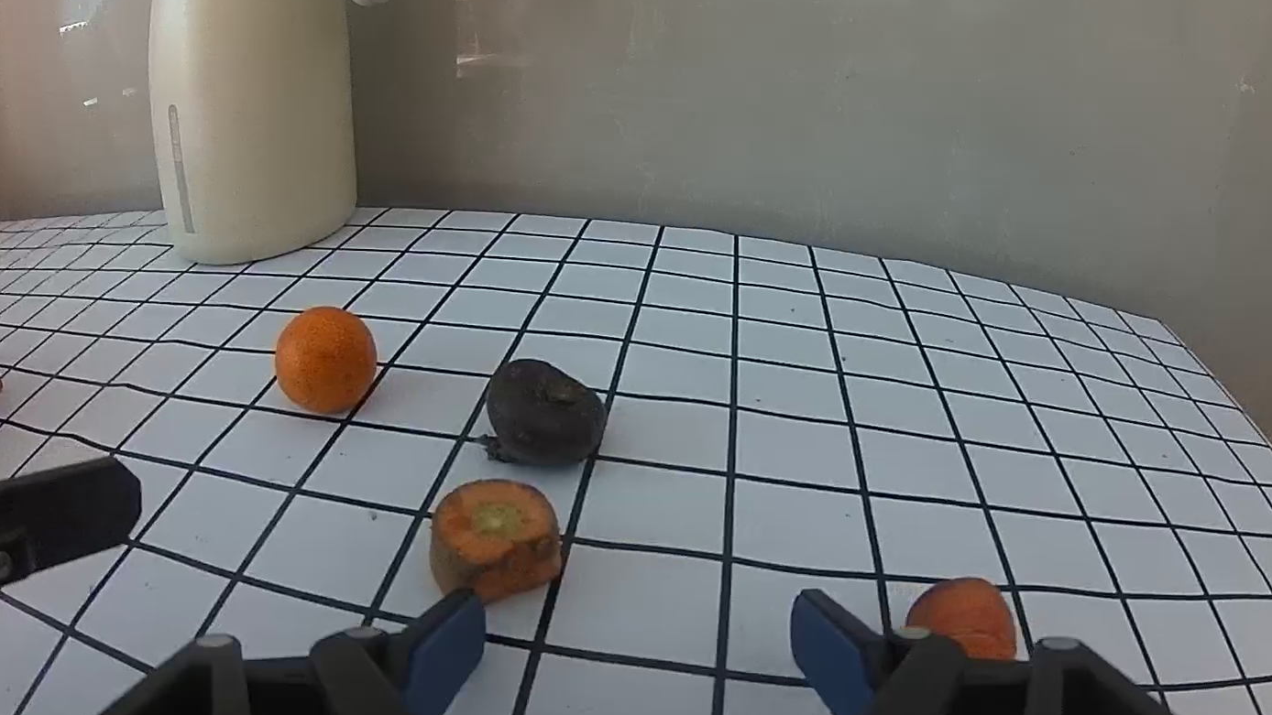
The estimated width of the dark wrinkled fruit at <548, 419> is 0.038 m.
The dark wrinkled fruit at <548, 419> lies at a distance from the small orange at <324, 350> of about 0.087 m.
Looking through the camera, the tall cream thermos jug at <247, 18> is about 0.273 m away.
